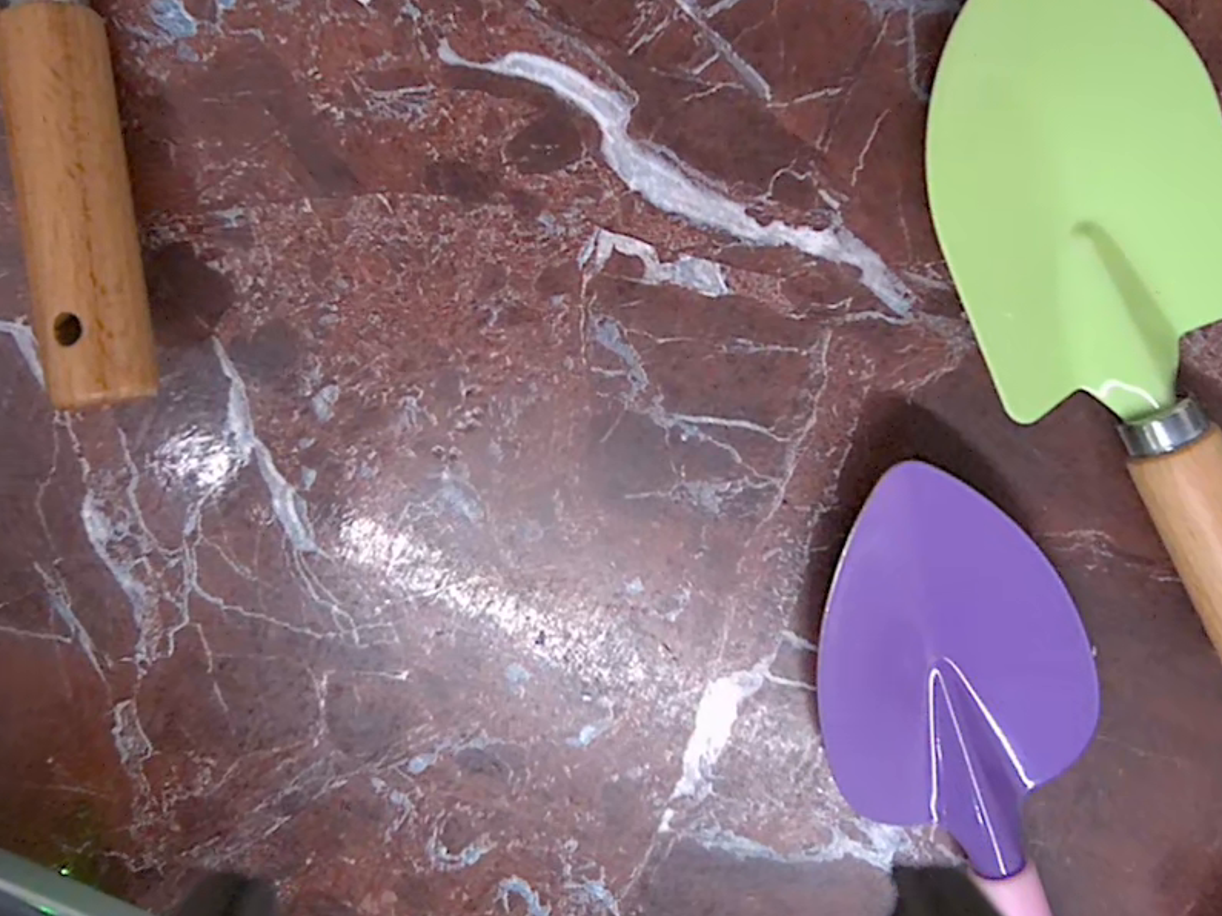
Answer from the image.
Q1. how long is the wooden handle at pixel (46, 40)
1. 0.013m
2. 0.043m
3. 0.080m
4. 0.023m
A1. 3

